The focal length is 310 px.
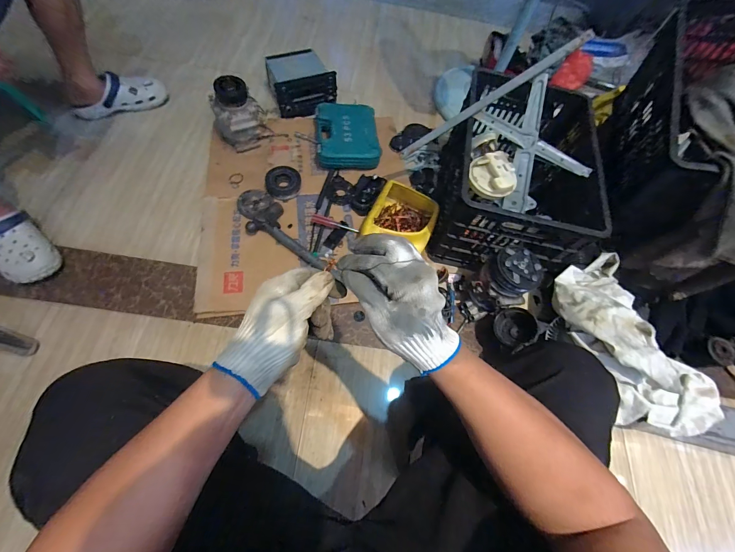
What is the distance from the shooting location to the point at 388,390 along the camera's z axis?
0.77 m

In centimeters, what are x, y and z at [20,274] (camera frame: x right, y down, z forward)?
(-82.8, -0.3, 74.6)

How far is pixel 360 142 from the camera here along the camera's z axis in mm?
1010

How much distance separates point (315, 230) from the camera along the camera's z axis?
0.93 m

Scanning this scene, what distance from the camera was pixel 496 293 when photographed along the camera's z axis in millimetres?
754

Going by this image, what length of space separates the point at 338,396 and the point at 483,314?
437 millimetres

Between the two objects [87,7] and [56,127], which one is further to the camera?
[87,7]

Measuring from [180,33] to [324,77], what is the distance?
79.0 cm

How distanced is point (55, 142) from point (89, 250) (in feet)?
1.74

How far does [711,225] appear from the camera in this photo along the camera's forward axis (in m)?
0.64

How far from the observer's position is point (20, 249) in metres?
0.76

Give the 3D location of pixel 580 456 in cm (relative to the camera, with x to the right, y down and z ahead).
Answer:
(19.4, 16.5, 28.5)

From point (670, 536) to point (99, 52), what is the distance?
2374 millimetres

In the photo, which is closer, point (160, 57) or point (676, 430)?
point (676, 430)

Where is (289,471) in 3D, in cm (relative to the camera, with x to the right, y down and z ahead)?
(-17.0, 42.5, 68.1)

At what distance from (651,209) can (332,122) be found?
899mm

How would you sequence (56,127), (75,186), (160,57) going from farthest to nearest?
(160,57) → (56,127) → (75,186)

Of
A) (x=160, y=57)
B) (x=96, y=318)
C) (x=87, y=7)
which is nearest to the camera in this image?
(x=96, y=318)

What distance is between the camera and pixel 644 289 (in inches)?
37.09

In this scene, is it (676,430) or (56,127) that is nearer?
(676,430)

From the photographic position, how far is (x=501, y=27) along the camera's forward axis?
141.7 centimetres

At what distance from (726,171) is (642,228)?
190 mm

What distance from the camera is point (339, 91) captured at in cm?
122.0
